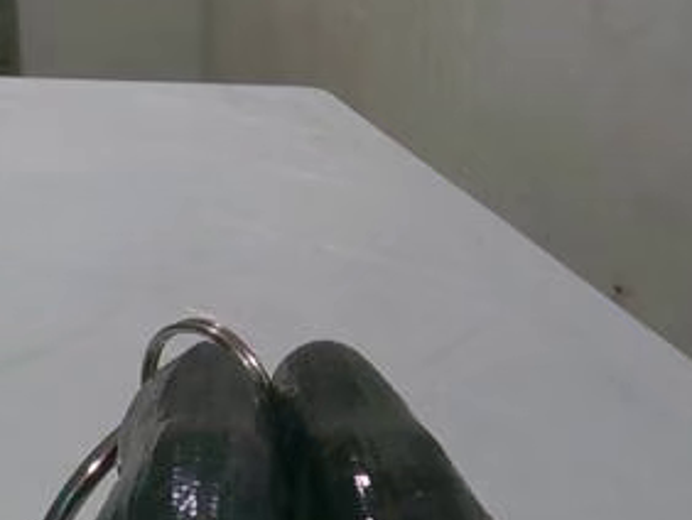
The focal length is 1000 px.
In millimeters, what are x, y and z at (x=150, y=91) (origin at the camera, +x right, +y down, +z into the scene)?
(-166, -142, 846)

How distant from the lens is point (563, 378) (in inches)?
15.79

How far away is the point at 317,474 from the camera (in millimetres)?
74

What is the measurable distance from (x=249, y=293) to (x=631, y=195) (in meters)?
0.357

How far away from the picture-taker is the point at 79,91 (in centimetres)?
85.7

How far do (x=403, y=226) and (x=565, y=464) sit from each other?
0.231 meters

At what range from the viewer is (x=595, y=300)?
1.597 feet

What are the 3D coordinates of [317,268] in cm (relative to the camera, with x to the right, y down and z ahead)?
(-1.4, 0.5, 47.6)

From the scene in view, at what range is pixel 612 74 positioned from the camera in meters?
0.734

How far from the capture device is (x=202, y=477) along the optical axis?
0.069 metres

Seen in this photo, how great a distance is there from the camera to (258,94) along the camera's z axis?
833 millimetres

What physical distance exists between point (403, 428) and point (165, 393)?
21mm

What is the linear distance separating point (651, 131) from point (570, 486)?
0.412m

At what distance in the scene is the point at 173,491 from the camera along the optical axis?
68mm

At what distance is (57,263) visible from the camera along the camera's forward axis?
44.2 centimetres

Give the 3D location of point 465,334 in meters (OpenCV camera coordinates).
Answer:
(0.048, 0.032, 0.428)
